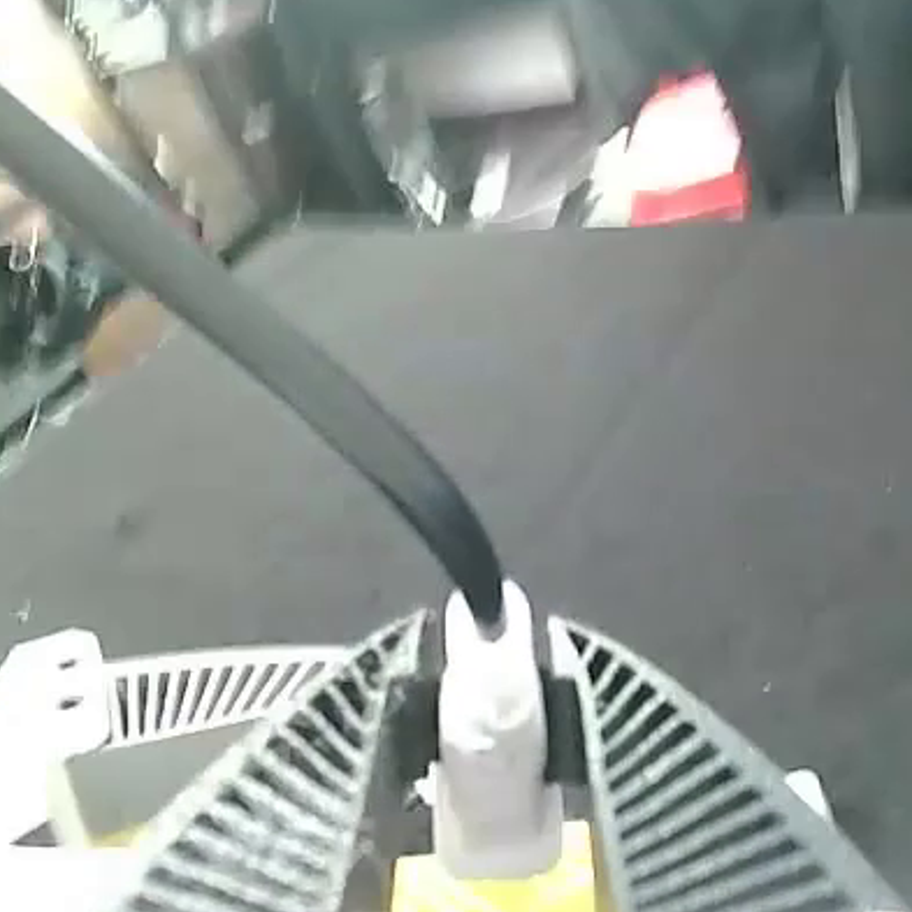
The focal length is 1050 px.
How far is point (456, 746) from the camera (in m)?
0.114
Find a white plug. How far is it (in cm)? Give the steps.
Pixel: (497, 813)
Endpoints: (439, 730), (546, 730)
Apparent size = 546 - 439 = 107 px
Actual size ≈ 1.2 cm
Depth = focal length * actual size / apparent size = 1050 * 1.2 / 107 = 11.8 cm
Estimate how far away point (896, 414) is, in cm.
35.8
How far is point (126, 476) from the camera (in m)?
0.513
